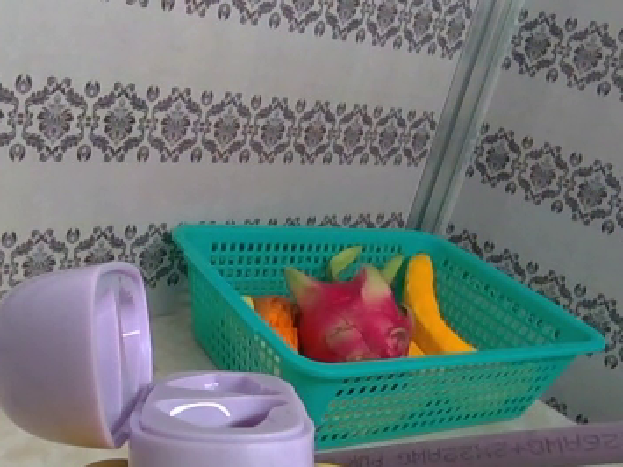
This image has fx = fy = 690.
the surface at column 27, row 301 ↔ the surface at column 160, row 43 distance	548 millimeters.
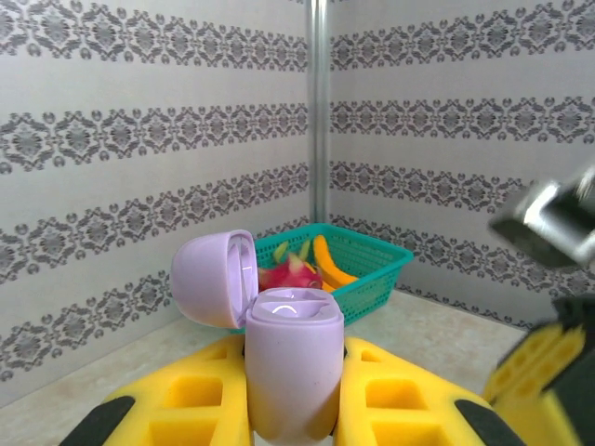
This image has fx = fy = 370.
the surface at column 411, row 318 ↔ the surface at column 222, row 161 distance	450 millimeters.
